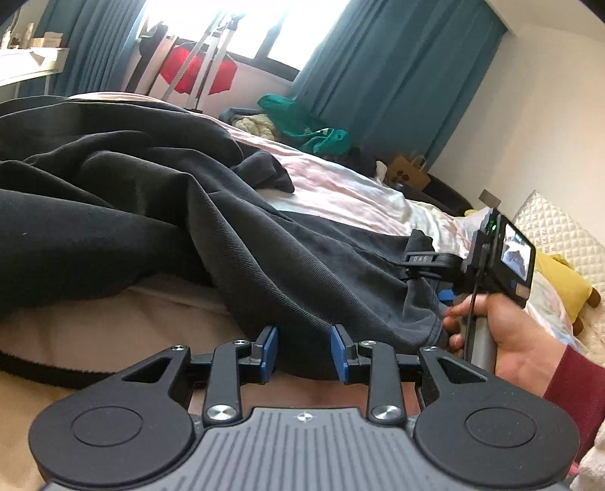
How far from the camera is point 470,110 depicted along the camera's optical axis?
5.974 feet

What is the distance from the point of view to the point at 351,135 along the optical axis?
1885 mm

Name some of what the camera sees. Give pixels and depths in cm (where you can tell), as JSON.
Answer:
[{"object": "yellow plush toy", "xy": [560, 280]}, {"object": "dark grey garment", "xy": [303, 272]}, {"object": "paper bag", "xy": [410, 172], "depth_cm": 185.6}, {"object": "tripod", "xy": [215, 63], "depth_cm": 101.3}]

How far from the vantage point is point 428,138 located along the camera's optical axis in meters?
1.991

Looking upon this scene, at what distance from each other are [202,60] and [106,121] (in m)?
1.228

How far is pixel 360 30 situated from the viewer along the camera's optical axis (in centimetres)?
142.4

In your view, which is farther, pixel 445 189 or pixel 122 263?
pixel 445 189

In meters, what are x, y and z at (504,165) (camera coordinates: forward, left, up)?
(1.519, -1.376, 0.656)

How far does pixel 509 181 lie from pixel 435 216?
1.034 meters

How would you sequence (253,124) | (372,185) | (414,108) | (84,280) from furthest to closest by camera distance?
(414,108), (253,124), (372,185), (84,280)

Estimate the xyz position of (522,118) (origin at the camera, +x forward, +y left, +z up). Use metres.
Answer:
(1.363, -1.544, 1.013)

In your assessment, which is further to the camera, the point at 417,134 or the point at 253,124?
the point at 417,134

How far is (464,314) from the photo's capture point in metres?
0.277

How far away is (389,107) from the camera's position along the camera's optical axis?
1799 mm

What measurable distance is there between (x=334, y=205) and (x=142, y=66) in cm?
92.9

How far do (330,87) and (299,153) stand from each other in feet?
4.128

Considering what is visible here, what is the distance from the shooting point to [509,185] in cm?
146.6

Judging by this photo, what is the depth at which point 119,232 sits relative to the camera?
5.60 inches
